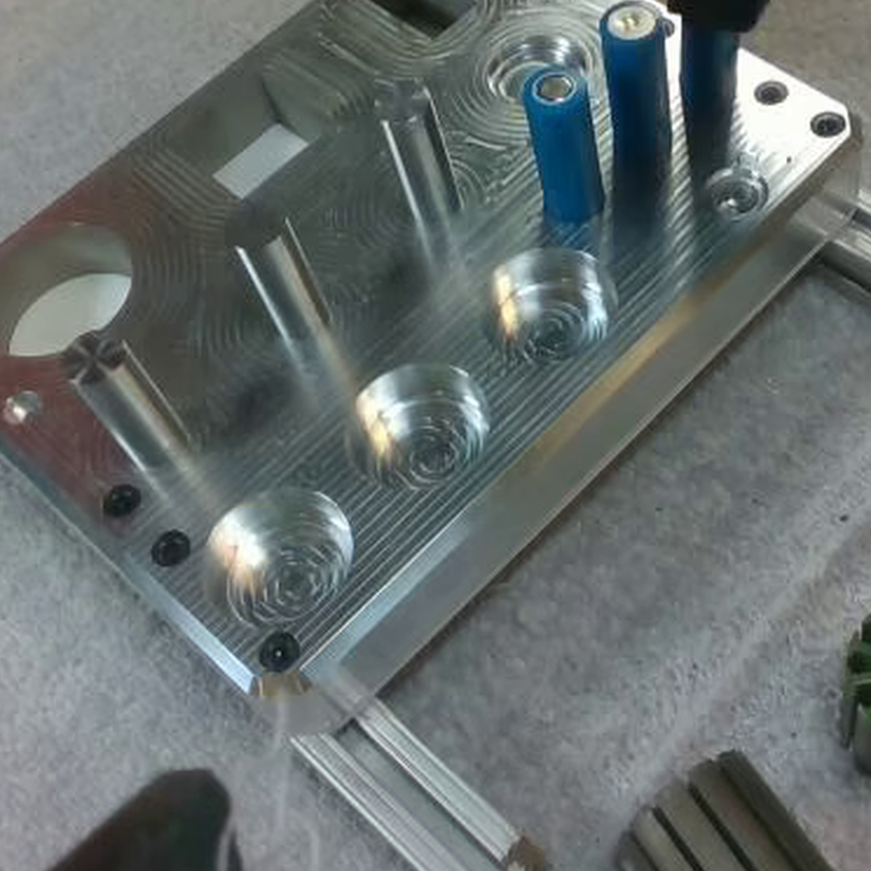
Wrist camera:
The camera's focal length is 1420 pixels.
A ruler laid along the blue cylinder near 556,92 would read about 0.045 metres.
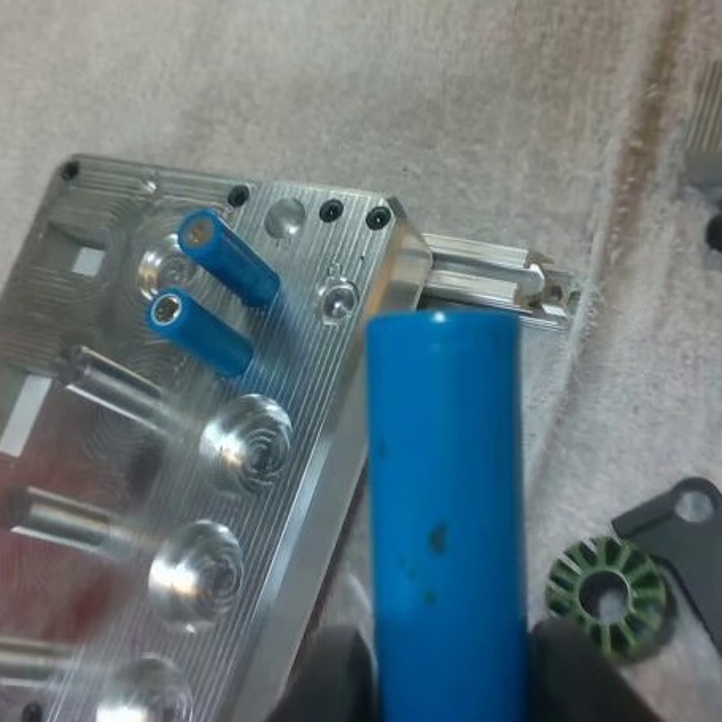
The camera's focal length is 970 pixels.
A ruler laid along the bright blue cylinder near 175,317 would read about 0.043 metres.
